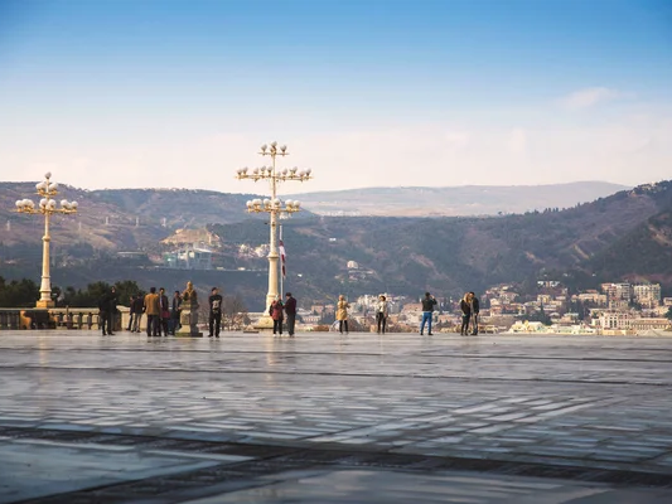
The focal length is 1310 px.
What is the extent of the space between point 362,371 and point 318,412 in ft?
24.8

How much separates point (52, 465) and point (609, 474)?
12.1 ft

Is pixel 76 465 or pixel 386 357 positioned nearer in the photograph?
pixel 76 465

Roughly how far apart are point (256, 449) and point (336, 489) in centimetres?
210

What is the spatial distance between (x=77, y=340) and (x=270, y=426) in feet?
85.1

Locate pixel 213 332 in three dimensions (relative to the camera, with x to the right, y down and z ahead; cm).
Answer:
(-419, 274, 4487)

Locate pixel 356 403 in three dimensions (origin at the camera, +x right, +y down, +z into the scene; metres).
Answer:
(0.21, 1.61, 13.89)

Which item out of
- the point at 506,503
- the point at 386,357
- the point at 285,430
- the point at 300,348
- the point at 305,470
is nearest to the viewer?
the point at 506,503

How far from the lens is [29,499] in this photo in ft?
24.2

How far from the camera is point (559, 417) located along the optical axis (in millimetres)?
12315

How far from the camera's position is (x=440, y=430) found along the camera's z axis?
11174 mm

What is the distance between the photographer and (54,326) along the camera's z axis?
177ft

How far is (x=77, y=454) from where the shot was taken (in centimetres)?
939

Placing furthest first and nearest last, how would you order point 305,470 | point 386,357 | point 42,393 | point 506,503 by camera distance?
point 386,357 > point 42,393 > point 305,470 > point 506,503

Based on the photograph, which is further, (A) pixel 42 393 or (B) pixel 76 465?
(A) pixel 42 393

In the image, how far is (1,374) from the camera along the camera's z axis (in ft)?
62.8

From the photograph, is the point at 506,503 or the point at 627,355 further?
the point at 627,355

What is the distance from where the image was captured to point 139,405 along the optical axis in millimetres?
13669

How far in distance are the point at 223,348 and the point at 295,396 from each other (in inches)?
620

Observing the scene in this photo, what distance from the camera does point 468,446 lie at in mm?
10017

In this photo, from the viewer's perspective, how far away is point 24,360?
23692 mm

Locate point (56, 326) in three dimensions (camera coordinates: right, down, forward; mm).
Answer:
(-11538, 3093, 54011)

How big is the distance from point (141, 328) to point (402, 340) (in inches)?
633
